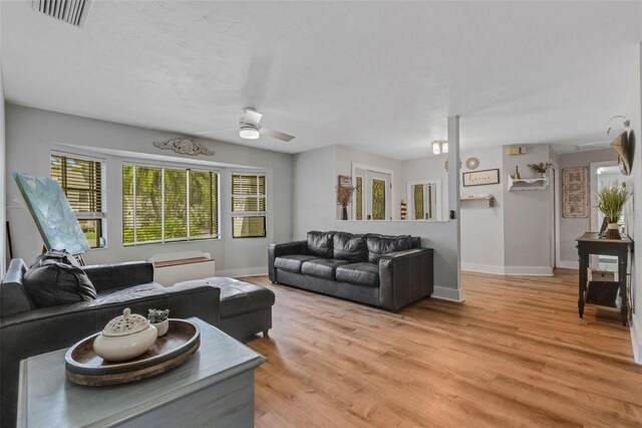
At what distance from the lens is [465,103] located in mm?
3459

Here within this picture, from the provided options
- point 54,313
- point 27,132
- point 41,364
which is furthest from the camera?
point 27,132

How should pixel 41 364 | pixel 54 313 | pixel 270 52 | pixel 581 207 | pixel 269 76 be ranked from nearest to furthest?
pixel 41 364
pixel 54 313
pixel 270 52
pixel 269 76
pixel 581 207

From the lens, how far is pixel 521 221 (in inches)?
217

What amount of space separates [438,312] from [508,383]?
1.45 metres

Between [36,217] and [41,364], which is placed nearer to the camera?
[41,364]

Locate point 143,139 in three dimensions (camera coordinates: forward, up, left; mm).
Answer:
(4285, 1074, 2544)

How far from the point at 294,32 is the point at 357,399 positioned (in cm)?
245

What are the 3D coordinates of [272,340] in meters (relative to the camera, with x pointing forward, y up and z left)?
(2.79, -1.18, 0.45)

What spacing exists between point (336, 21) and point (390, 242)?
295 cm

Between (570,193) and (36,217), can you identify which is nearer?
(36,217)

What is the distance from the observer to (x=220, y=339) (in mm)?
1344

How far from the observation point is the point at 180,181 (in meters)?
5.12

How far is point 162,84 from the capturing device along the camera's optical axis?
2.86 meters

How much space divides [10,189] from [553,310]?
629cm

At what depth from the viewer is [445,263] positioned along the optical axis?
160 inches

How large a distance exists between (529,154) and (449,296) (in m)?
3.39

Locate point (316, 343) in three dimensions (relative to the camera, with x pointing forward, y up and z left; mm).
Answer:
(2701, -1167, 41)

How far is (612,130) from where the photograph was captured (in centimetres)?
446

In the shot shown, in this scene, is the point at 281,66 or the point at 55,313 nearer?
the point at 55,313

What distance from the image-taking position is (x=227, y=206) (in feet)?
18.4

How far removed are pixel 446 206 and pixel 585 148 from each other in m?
2.65

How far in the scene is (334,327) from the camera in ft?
10.1
